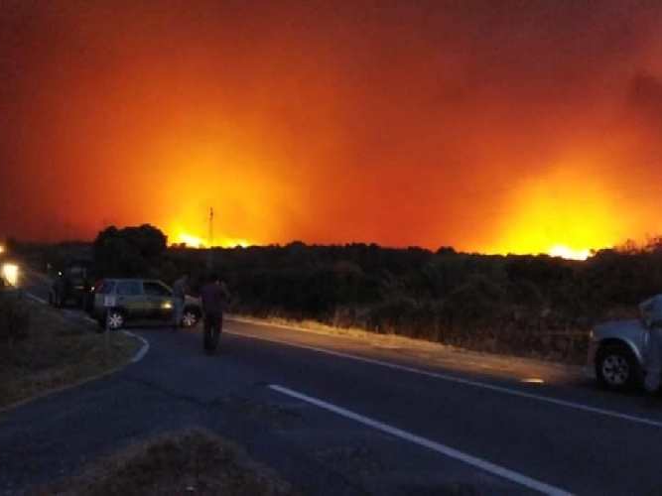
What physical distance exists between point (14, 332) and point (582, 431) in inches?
603

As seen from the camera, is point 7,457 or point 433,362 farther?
point 433,362

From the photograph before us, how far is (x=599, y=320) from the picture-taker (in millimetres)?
29586

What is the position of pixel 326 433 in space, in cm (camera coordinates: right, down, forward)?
(-6, 207, 992)

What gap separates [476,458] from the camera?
8696 millimetres

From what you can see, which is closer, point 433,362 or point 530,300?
point 433,362

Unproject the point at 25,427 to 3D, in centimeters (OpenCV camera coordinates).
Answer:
(-335, 197, 976)

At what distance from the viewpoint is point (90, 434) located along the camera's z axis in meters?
9.25

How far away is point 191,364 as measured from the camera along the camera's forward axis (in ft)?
56.7

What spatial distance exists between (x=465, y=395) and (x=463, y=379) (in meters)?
2.12

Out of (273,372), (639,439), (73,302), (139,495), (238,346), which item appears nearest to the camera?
(139,495)

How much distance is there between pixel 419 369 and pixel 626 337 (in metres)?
4.18

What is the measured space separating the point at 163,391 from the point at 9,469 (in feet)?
17.2

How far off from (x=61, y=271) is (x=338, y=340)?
25207mm

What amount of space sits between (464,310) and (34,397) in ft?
74.9

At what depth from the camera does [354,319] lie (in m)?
35.9

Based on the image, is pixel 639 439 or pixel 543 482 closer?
pixel 543 482

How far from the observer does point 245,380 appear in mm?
14674

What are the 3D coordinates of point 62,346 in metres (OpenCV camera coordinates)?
(-6.49, 2.39, 21.47)

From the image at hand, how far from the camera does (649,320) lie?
538 inches

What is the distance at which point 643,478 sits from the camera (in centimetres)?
800

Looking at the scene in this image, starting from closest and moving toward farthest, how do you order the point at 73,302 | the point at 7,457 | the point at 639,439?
the point at 7,457, the point at 639,439, the point at 73,302

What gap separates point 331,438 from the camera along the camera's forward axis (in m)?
9.53
